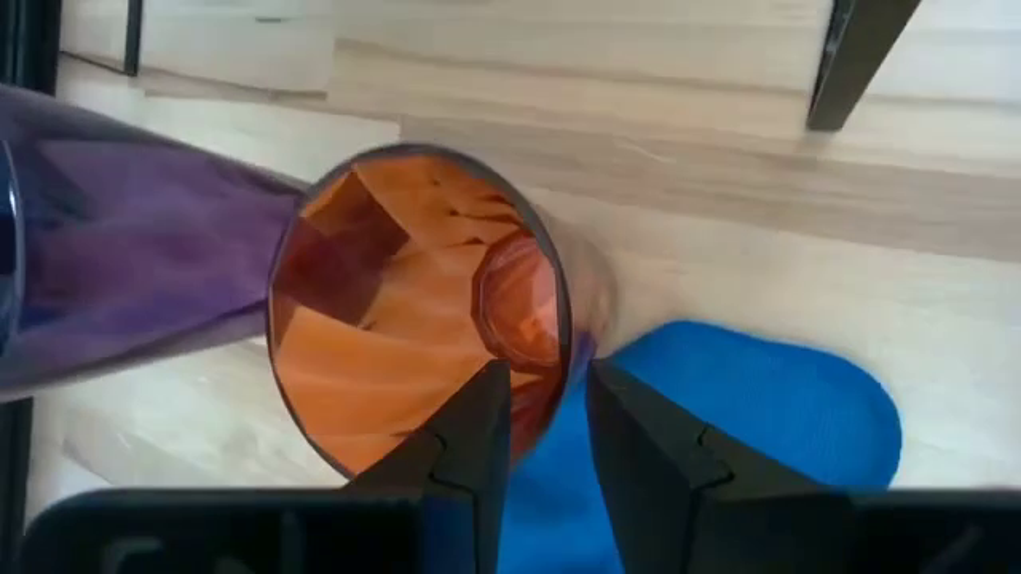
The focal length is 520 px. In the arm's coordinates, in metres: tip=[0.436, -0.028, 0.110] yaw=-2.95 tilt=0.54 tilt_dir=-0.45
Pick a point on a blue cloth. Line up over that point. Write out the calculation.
Blue cloth: at (782, 393)
Where the gripper would land: (652, 322)
Gap right in the image ≈ 0.048 m
Gap up in the image ≈ -0.024 m
Image right, in the arm's axes = (cos(yaw), sin(yaw)) = (cos(-2.95), sin(-2.95)) = (-0.982, -0.190)
Image up, in the arm's axes = (-sin(yaw), cos(yaw)) = (0.190, -0.982)
Move = gap right × image right + gap up × image up = 0.048 × (-0.982, -0.190) + (-0.024) × (0.190, -0.982) = (-0.052, 0.014) m
New position = tip + move = (0.436, -0.028) + (-0.052, 0.014) = (0.384, -0.014) m
Distance to move = √((-0.052)² + 0.014²) = 0.054 m
Lined up before moving (within 0.02 m)? 0.054 ≥ 0.02, so no
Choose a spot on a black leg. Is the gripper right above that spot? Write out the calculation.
Black leg: at (859, 47)
Where the gripper would land: (652, 322)
Gap right in the image ≈ 0.059 m
Gap up in the image ≈ 0.074 m
Image right, in the arm's axes = (cos(yaw), sin(yaw)) = (cos(-2.95), sin(-2.95)) = (-0.982, -0.190)
Image up, in the arm's axes = (-sin(yaw), cos(yaw)) = (0.190, -0.982)
Move = gap right × image right + gap up × image up = 0.059 × (-0.982, -0.190) + 0.074 × (0.190, -0.982) = (-0.044, -0.084) m
New position = tip + move = (0.436, -0.028) + (-0.044, -0.084) = (0.392, -0.112) m
Distance to move = √((-0.044)² + (-0.084)²) = 0.095 m
Lined up (within 0.02 m)? 0.095 ≥ 0.02, so no
